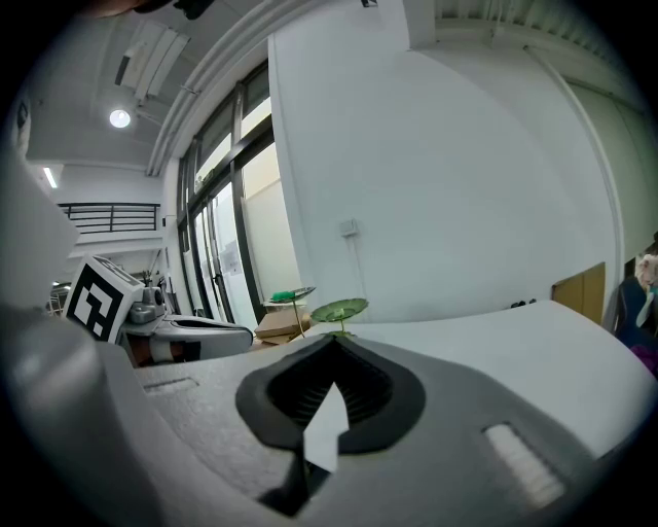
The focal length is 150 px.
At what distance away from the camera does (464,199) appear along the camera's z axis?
559 millimetres

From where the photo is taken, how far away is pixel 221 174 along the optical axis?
1.709m

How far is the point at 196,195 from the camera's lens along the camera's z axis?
2024mm

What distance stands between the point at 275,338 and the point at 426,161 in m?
1.221

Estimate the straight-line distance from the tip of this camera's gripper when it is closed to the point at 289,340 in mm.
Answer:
779

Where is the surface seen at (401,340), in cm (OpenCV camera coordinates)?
(26.0, 30.0, 51.2)

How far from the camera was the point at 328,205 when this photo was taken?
84.8 cm

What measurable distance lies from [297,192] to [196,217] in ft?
8.573

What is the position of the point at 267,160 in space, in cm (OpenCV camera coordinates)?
(-68.9, -107.5, 144.9)

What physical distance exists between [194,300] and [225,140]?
10.169ft

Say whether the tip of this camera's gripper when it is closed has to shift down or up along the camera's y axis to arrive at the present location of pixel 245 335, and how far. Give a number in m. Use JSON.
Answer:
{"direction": "down", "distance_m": 0.027}

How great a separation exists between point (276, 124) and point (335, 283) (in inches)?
49.64

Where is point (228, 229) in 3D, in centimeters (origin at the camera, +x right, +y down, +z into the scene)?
(-132.3, -39.0, 177.3)

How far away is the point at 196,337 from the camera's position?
10.7 cm

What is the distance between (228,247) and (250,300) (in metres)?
0.769

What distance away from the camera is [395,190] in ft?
2.274

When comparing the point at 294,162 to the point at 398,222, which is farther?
the point at 294,162

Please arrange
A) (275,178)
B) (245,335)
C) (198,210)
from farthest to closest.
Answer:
(198,210) → (275,178) → (245,335)

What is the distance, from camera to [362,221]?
0.781 metres

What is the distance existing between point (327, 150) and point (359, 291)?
83.7cm

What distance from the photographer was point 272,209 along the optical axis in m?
1.444

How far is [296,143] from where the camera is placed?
89.4 cm

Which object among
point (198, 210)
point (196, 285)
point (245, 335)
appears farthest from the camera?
point (196, 285)

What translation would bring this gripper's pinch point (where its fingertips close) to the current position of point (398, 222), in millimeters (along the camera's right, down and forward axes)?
(329, -229, 598)

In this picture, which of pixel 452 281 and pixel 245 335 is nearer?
pixel 245 335

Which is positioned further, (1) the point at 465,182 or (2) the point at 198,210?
(2) the point at 198,210

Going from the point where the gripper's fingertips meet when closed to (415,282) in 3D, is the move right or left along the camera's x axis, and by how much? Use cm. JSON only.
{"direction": "right", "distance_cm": 41.4}
